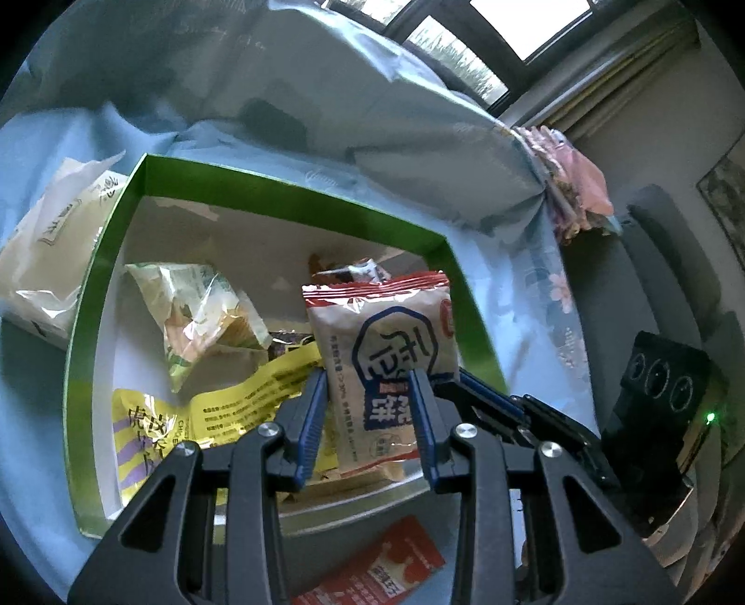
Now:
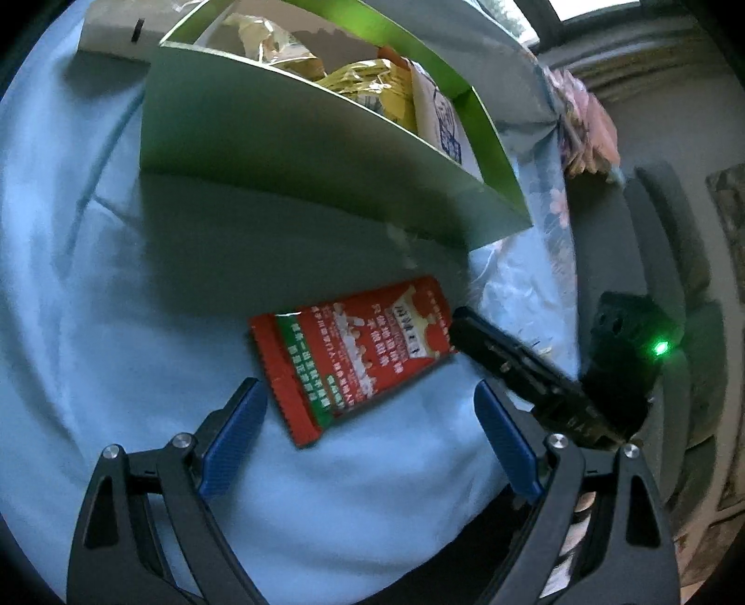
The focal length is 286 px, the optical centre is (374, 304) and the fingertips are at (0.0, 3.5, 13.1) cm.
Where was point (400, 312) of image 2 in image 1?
[377, 571]
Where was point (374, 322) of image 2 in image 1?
[353, 589]
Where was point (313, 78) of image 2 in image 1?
[245, 347]
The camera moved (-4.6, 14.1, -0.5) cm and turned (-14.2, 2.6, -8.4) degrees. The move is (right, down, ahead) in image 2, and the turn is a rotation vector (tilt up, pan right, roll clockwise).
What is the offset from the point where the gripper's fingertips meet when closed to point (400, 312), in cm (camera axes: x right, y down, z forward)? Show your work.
In image 1: (377, 571)
Lens distortion: too large to triangulate
Depth ≈ 17.9 cm
Right of the camera = (x − centre x) × depth ÷ focal length = (400 − 374) × 17.9 ÷ 286 = 1.6 cm
Down from the camera = (y − centre y) × depth ÷ focal length = (312 − 304) × 17.9 ÷ 286 = 0.5 cm
From the fingertips = (right, down, depth) − fingertips = (1.6, 0.5, 17.9) − (0.0, 3.5, 13.1) = (1.6, -3.0, 4.8) cm
Between the fingers? no
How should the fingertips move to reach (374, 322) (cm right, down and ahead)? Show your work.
In image 1: (353, 589)
Lens distortion: too large to triangulate
Depth ≈ 16.3 cm
Right of the camera = (x − centre x) × depth ÷ focal length = (374 − 374) × 16.3 ÷ 286 = 0.0 cm
Down from the camera = (y − centre y) × depth ÷ focal length = (322 − 304) × 16.3 ÷ 286 = 1.0 cm
From the fingertips = (right, down, depth) − fingertips = (0.0, 1.0, 16.3) − (0.0, 3.5, 13.1) = (0.0, -2.5, 3.2) cm
Between the fingers? no
